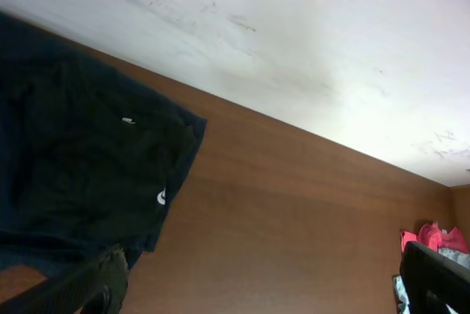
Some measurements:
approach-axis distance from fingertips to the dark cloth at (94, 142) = 8.6 in
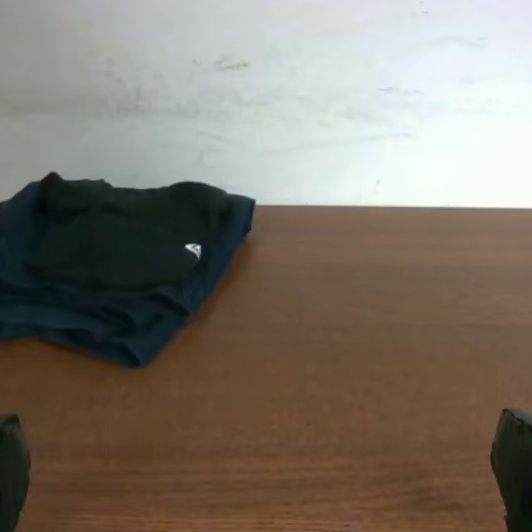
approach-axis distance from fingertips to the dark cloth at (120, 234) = 13.0 in
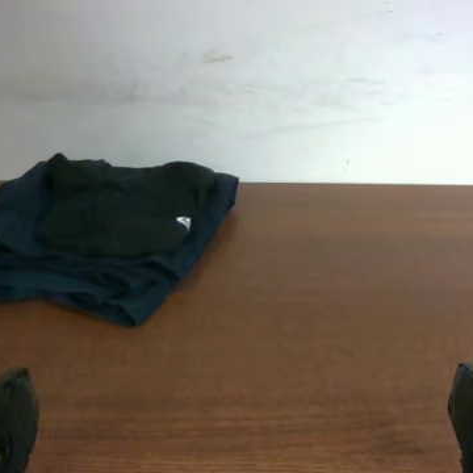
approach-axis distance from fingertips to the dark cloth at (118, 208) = 13.0 in
